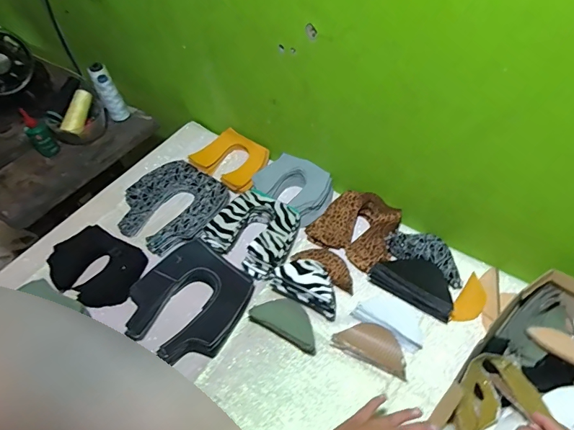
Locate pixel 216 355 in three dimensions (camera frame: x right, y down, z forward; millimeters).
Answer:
(-110, 225, 662)

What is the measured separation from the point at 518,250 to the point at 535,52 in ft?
1.110

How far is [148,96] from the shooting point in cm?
100.8

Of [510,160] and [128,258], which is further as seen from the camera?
[128,258]

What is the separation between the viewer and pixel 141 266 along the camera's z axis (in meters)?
0.763

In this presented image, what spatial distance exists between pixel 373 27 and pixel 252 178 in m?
0.400

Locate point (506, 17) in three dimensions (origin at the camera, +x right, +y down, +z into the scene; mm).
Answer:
(245, -221, 424)

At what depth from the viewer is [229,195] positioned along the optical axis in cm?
83.2

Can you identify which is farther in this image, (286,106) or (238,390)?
(286,106)

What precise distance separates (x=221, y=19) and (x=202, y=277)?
45.7 centimetres

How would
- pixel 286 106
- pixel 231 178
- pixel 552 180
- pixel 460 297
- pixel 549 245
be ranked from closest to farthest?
pixel 552 180, pixel 549 245, pixel 460 297, pixel 286 106, pixel 231 178

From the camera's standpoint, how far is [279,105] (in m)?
0.756

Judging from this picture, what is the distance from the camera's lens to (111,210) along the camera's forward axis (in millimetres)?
836

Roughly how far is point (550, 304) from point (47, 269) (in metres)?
0.854

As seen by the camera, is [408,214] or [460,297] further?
[408,214]

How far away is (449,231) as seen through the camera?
0.726m

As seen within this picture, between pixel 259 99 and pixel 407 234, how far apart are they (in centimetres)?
38.6

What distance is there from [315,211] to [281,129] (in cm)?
18.1

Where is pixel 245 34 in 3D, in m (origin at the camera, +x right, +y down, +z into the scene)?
(-0.070, -0.315, 0.703)

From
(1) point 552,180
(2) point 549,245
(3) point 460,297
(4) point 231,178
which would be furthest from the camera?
(4) point 231,178

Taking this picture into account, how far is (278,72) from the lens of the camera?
70.4 cm

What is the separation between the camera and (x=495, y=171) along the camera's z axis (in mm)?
569

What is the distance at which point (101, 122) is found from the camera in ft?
3.239
